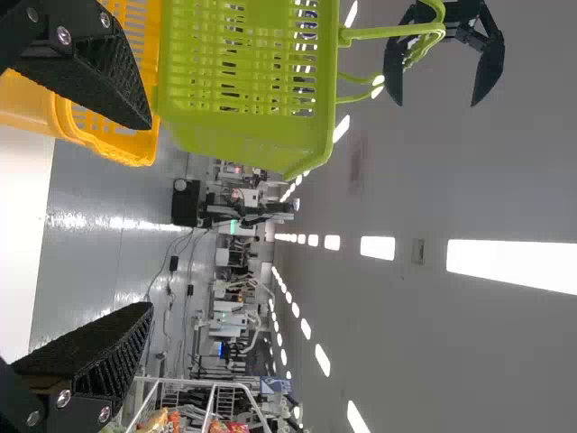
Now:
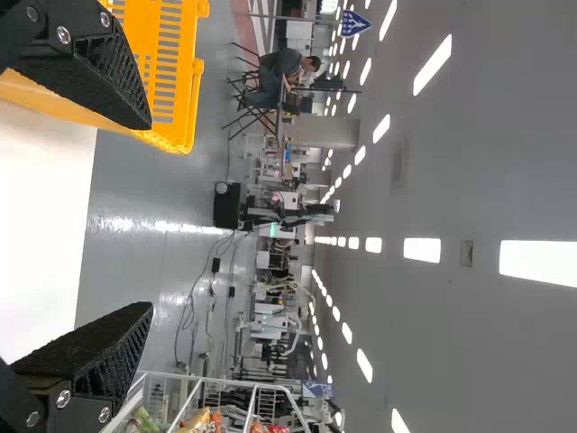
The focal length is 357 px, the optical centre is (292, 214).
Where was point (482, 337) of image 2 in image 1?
[431, 330]
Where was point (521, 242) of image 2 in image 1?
[466, 241]
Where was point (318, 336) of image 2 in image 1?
[278, 332]
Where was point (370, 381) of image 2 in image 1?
[327, 375]
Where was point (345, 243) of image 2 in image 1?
[305, 240]
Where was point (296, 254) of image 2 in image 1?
[256, 251]
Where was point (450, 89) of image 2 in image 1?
[405, 95]
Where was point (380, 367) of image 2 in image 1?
[337, 361]
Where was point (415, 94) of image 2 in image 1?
[373, 97]
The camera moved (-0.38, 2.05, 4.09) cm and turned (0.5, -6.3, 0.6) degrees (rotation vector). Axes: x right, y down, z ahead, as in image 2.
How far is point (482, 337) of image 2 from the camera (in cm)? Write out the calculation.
Same point in image 1: (431, 330)
Lens distortion: small
Corrected for the turn = (431, 330) rotated by (-0.5, 6.3, -0.6) degrees = (480, 338)
Parallax in x = 480 - 482 = -2 px, too small to triangulate
Depth by eye: about 299.5 cm
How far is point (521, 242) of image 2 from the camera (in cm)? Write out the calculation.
Same point in image 1: (466, 241)
Lens distortion: small
Corrected for the turn = (466, 241) rotated by (-0.5, 6.3, -0.6) degrees = (518, 244)
Parallax in x = 518 - 521 = -3 px, too small to triangulate
Depth by eye: about 256.6 cm
